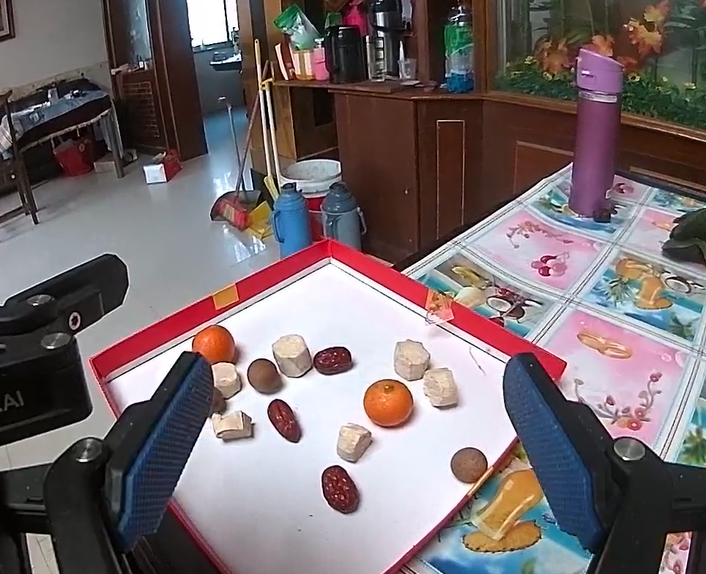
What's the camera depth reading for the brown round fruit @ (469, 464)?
That's 0.255 meters.
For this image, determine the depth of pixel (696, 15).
Around 0.829 meters.
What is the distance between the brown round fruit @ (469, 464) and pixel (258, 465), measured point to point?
Roughly 0.131 meters.
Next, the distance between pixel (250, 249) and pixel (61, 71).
The distance is about 3.627 meters.
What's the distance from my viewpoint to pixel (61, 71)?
Depth: 3.630 meters.
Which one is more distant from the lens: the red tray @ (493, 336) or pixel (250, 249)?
Pixel (250, 249) is deeper.
